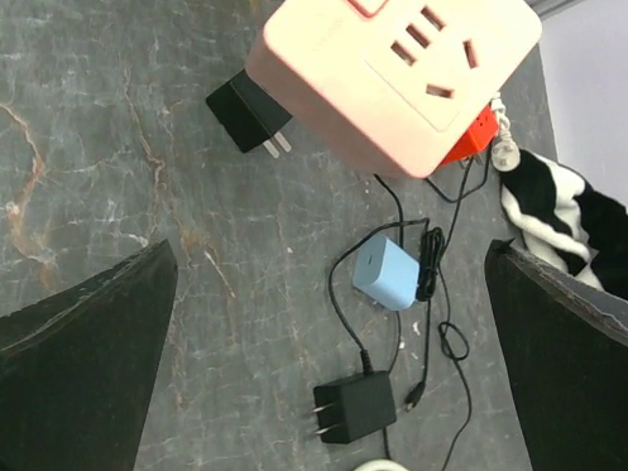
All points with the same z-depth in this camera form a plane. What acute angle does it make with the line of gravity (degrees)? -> 44
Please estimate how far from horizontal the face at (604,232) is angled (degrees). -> 80
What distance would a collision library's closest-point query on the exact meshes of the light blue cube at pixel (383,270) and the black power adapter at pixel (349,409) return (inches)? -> 2.2
